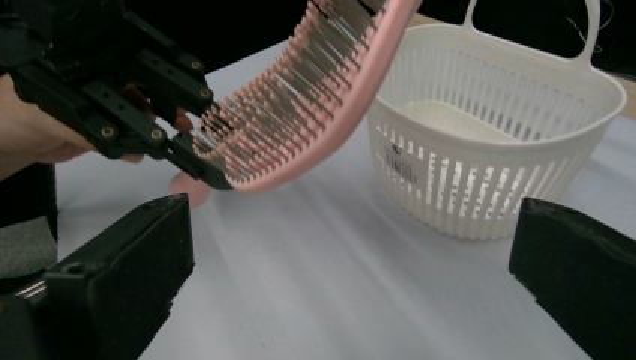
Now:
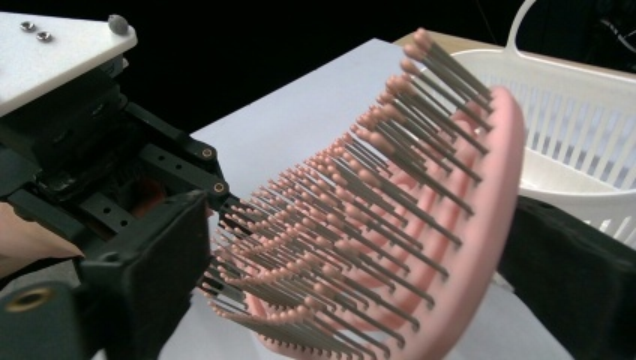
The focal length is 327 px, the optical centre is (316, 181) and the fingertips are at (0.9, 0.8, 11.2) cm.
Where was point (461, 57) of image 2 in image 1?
[422, 30]
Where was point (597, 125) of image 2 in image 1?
[523, 93]
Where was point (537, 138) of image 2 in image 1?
[470, 102]
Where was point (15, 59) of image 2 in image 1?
out of view
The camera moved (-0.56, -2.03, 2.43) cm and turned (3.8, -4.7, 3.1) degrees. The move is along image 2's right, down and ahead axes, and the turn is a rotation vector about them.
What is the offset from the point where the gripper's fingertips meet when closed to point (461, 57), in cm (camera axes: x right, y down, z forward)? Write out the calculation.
In image 1: (422, 30)
Lens distortion: small
Without the rotation = (422, 30) rotated by (-3.8, 4.7, -3.1) degrees = (441, 45)
Disparity in x = 441 − 461 = -20 px
Pixels from centre = 441 − 316 = 125 px
Depth = (focal length × move right − pixels from centre × move ahead) ÷ disparity = (327 × (-0.56) − 125 × 2.43) ÷ (-20) = (-183.12 − 303.75) ÷ (-20) = -486.87 ÷ (-20) = 24.3 cm
Right of the camera = (x − centre x) × depth ÷ focal length = (461 − 316) × 24.3 ÷ 327 = 10.8 cm
Down from the camera = (y − centre y) × depth ÷ focal length = (57 − 181) × 24.3 ÷ 327 = -9.2 cm
From the fingertips = (right, down, depth) − fingertips = (10.8, -9.2, 24.3) − (0.9, 0.8, 11.2) = (9.9, -10.0, 13.1) cm
Would the fingertips close on that exact spot? no
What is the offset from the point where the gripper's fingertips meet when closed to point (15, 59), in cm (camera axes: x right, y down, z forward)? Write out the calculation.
In image 1: out of view, so can't triangulate
Depth ≈ 11.0 cm
Right of the camera = (x − centre x) × depth ÷ focal length = (15 − 316) × 11.0 ÷ 327 = -10.1 cm
Down from the camera = (y − centre y) × depth ÷ focal length = (59 − 181) × 11.0 ÷ 327 = -4.1 cm
From the fingertips = (right, down, depth) − fingertips = (-10.1, -4.1, 11.0) − (0.9, 0.8, 11.2) = (-11.0, -4.9, -0.2) cm
Would the fingertips close on that exact spot? no
